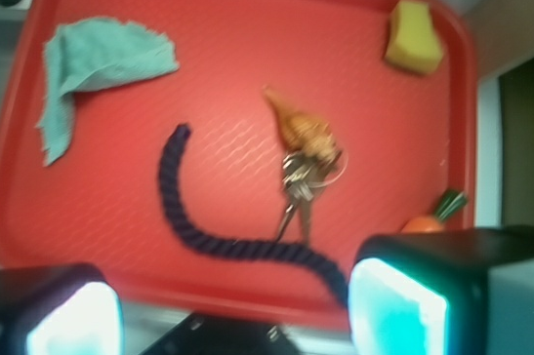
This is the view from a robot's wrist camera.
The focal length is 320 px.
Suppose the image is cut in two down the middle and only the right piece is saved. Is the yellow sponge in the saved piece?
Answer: Yes.
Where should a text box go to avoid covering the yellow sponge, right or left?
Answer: Left.
